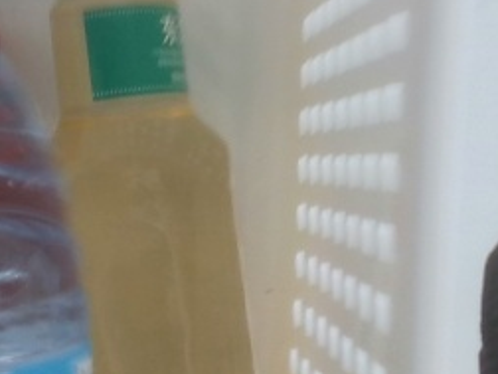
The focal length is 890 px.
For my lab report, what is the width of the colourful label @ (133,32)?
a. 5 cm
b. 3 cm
b. 3 cm
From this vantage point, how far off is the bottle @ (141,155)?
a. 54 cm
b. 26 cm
b. 26 cm
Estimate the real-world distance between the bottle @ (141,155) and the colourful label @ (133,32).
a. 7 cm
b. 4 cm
b. 4 cm
